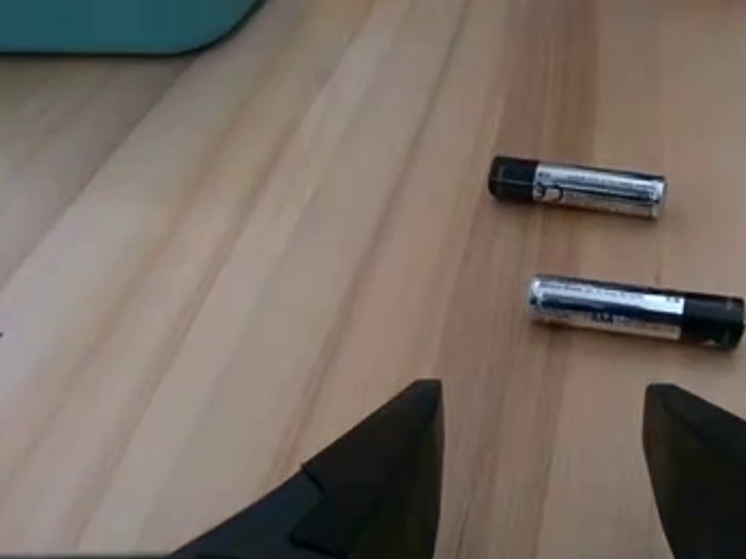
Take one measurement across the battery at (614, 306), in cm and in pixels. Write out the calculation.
True span ≈ 4.3 cm
Edge pixels: (529, 295), (744, 325)
Apparent span = √((744 - 529)² + (325 - 295)²) = 217 px
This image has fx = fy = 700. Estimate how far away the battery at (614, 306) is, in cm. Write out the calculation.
Depth = focal length × true span / apparent span = 700 × 4.3 / 217 = 13.9 cm
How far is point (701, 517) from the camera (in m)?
0.085
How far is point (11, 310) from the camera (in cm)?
17.0
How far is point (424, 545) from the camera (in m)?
0.088
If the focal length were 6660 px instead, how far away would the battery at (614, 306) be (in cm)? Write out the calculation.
Depth = focal length × true span / apparent span = 6660 × 4.3 / 217 = 132.0 cm
